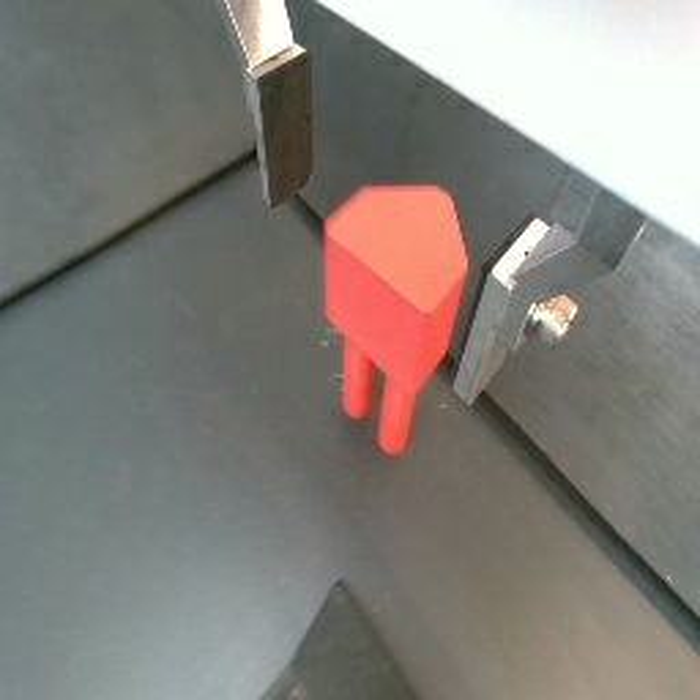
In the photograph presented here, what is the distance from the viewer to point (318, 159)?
322mm

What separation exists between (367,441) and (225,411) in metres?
0.083

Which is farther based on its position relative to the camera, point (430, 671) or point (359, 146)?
point (359, 146)

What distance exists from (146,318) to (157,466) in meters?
0.085

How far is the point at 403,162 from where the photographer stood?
0.281 metres

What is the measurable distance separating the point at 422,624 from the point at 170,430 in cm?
15.5

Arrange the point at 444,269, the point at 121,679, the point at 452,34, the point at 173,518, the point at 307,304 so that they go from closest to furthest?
1. the point at 452,34
2. the point at 444,269
3. the point at 121,679
4. the point at 173,518
5. the point at 307,304

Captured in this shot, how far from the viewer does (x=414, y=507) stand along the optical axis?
8.86 inches

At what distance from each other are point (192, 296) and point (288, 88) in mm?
181

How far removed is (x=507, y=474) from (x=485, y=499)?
0.018 meters

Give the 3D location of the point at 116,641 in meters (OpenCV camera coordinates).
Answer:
(-0.103, 0.099, 0.193)

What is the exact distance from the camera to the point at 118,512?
8.69 inches

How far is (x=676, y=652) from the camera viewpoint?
19.5 centimetres

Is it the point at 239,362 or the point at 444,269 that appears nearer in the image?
the point at 444,269

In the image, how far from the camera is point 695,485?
0.194 m

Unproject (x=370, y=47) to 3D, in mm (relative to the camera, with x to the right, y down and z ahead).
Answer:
(19, -149, 277)

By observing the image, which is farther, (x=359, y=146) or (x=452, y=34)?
(x=359, y=146)

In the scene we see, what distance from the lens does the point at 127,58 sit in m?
0.303

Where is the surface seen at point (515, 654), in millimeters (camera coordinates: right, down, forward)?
(79, 103, 193)

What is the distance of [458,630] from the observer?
0.198 meters

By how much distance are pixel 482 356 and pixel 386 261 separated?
0.179 feet

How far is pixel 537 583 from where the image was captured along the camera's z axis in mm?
208

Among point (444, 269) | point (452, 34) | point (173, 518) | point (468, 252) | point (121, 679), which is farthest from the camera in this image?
point (468, 252)
